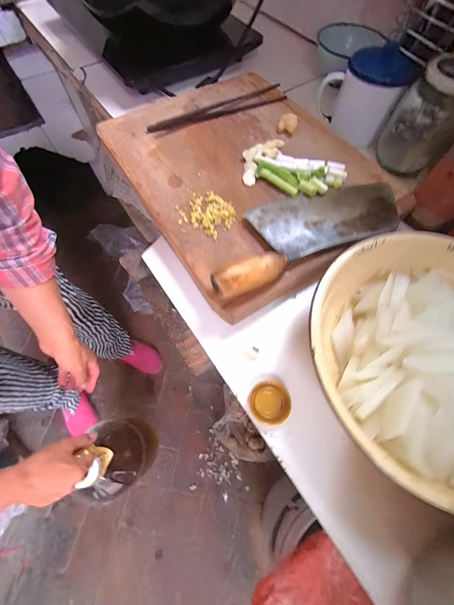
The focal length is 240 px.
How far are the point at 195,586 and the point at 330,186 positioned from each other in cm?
111.7

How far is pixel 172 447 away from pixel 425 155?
39.80 inches

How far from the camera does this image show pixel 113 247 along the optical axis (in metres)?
1.046

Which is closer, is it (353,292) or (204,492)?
(353,292)

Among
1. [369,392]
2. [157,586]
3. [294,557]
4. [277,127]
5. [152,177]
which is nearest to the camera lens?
[369,392]

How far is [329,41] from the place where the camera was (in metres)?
0.468

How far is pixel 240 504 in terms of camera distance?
81.1 centimetres

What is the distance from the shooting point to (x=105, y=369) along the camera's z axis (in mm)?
954

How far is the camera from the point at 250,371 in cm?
26.1

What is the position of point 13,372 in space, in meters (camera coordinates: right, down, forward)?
(-0.498, 0.165, 0.572)

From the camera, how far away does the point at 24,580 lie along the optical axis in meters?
0.721

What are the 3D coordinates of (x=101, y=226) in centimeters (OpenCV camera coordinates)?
(-54.3, -33.0, 106.1)

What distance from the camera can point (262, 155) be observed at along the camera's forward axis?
34.4 cm

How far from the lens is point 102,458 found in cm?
45.5

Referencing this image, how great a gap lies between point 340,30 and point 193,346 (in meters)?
0.654

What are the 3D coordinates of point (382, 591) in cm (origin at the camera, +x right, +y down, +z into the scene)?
(12.6, 23.3, 19.8)

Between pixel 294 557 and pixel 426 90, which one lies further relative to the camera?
pixel 294 557

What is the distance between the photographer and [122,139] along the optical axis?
360mm

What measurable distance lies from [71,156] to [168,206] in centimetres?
110.6

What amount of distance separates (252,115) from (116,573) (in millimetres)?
1236

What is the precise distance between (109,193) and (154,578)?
1566mm

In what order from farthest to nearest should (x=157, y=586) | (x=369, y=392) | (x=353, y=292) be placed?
1. (x=157, y=586)
2. (x=353, y=292)
3. (x=369, y=392)

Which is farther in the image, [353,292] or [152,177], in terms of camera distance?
[152,177]
